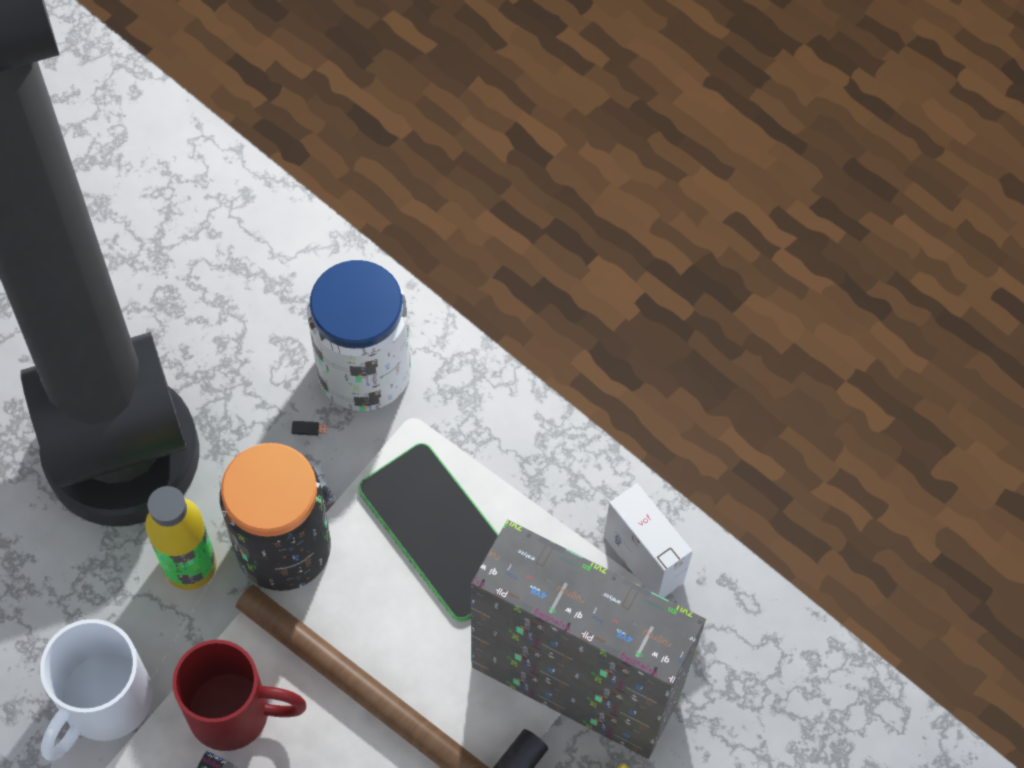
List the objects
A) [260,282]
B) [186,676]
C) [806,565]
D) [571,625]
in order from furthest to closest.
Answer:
1. [806,565]
2. [260,282]
3. [186,676]
4. [571,625]

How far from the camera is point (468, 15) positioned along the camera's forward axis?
9.867ft

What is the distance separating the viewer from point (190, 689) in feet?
5.706

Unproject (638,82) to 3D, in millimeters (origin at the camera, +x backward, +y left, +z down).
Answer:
(-2966, -179, -428)

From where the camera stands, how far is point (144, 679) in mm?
1722

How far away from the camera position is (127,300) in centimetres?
191.6

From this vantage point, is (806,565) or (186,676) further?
(806,565)

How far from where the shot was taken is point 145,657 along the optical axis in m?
1.780

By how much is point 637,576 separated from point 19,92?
0.692 metres

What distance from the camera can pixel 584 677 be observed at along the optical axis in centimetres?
163.5

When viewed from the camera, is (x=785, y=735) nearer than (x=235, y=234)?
Yes

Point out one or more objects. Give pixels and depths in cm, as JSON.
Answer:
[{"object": "phone", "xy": [431, 523], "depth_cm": 182.1}, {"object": "plug", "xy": [307, 428], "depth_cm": 186.1}]

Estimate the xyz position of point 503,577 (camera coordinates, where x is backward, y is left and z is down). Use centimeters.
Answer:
(-157.5, 0.6, 14.6)

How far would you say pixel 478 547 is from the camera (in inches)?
71.37

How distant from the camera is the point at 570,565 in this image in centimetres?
157.9

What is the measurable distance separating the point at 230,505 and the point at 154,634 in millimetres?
181

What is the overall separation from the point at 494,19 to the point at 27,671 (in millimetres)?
1502

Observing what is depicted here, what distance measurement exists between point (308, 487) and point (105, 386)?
18.2cm
